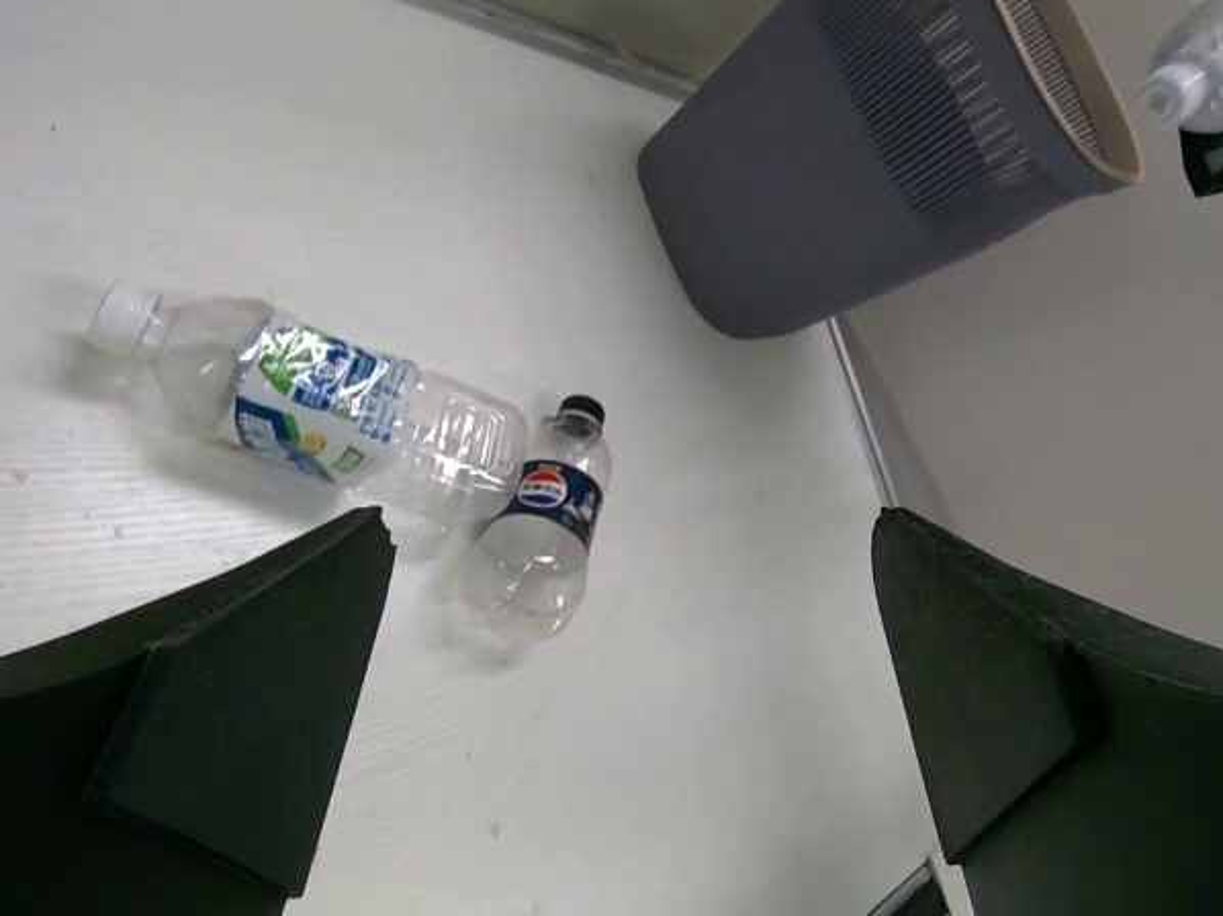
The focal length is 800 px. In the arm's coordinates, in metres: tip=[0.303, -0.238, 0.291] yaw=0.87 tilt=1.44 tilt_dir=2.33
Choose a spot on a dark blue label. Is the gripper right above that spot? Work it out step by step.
Dark blue label: pixel (557, 491)
Where the gripper would land: (209, 723)
Error right in the picture ≈ 0.129 m
Error up in the picture ≈ 0.127 m
Picture right, in the arm's axes = (cos(yaw), sin(yaw)) = (cos(0.87), sin(0.87)) = (0.645, 0.764)
Picture up, in the arm's axes = (-sin(yaw), cos(yaw)) = (-0.764, 0.645)
Move = error right × picture right + error up × picture up = 0.129 × (0.645, 0.764) + 0.127 × (-0.764, 0.645) = (-0.014, 0.180) m
Goal = tip + move = (0.303, -0.238) + (-0.014, 0.180) = (0.289, -0.058) m
Length of the move = √((-0.014)² + 0.180²) = 0.181 m
Lined up (within 0.02 m)? 0.181 ≥ 0.02, so no
